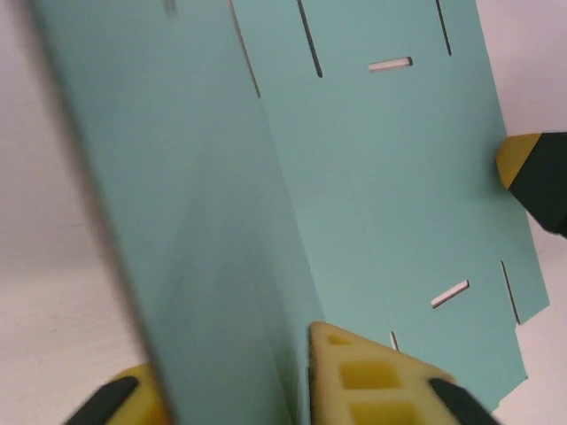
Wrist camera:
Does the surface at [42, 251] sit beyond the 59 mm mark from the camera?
yes
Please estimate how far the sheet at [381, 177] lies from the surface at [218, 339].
154 mm or so.
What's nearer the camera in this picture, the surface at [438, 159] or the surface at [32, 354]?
The surface at [32, 354] is closest.
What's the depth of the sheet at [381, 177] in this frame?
Close to 193 mm.
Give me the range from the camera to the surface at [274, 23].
About 171 mm from the camera.
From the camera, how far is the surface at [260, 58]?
Maybe 168 mm.
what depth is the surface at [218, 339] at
It's roughly 60 mm from the lens.
